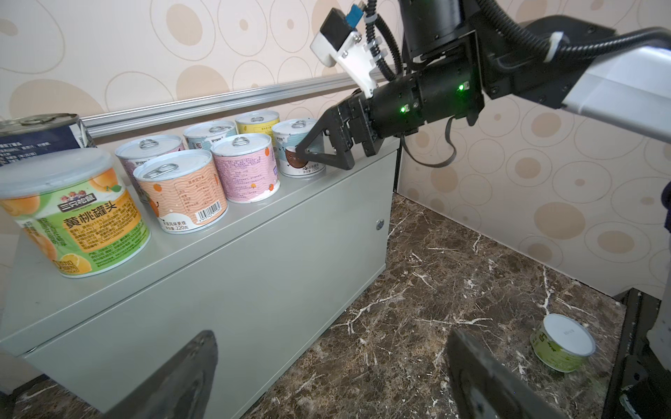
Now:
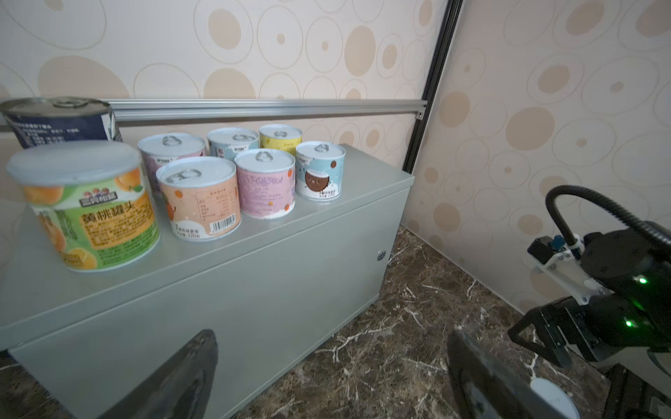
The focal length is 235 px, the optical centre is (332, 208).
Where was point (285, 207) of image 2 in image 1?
[270, 188]
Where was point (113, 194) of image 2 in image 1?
[91, 196]
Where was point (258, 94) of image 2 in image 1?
[232, 86]
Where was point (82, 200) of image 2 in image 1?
[61, 205]
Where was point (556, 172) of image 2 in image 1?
[547, 108]
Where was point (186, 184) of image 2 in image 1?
[163, 177]
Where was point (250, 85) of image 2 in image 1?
[222, 79]
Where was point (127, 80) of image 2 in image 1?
[97, 95]
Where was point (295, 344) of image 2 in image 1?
[308, 323]
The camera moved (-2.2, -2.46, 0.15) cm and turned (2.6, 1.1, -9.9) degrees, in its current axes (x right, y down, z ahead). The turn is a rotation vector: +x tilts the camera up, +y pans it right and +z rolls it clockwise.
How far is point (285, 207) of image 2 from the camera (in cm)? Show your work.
In image 1: (270, 188)
Lens distortion: small
Corrected for the turn = (270, 188) rotated by (-2.6, -1.1, 9.9) degrees = (269, 188)
Shift in y = 188 - 207 = -19 px
Pixels from centre = 188 - 208 = -20 px
Depth = (focal length * move down - pixels from centre * move ahead) / shift = (235 * (-2.46) - (-20) * 0.15) / (-19) = (-578.1 - (-3)) / (-19) = -575.1 / (-19) = 30.3 cm
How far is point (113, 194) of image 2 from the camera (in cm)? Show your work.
In image 1: (91, 196)
Lens distortion: small
Corrected for the turn = (91, 196) rotated by (-2.6, -1.1, 9.9) degrees = (88, 164)
Shift in y = 164 - 194 = -30 px
Pixels from centre = 164 - 208 = -44 px
Depth = (focal length * move down - pixels from centre * move ahead) / shift = (235 * (-2.46) - (-44) * 0.15) / (-30) = (-578.1 - (-6.6)) / (-30) = -571.5 / (-30) = 19.1 cm
